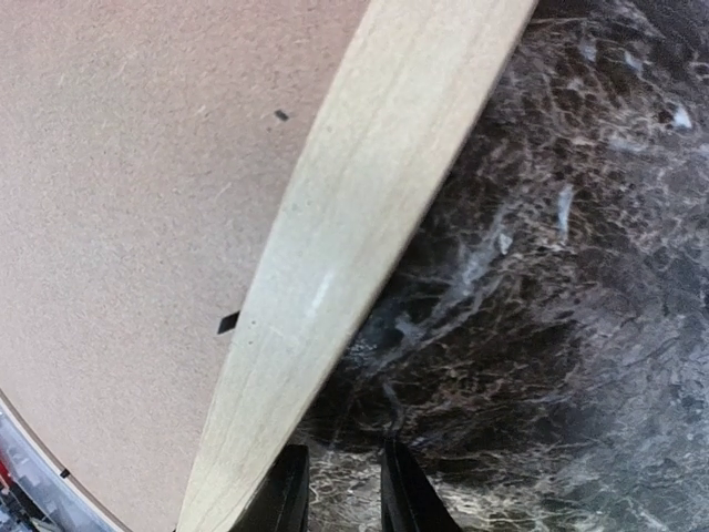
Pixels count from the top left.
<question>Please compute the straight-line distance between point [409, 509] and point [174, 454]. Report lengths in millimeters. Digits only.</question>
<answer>101</answer>
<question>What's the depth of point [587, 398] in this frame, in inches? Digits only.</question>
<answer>2.8</answer>
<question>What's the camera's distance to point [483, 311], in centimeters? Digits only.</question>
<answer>7.4</answer>
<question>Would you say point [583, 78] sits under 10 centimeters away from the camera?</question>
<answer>yep</answer>
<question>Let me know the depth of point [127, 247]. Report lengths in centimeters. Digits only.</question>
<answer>10.0</answer>
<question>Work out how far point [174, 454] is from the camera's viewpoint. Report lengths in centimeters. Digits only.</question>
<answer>12.2</answer>
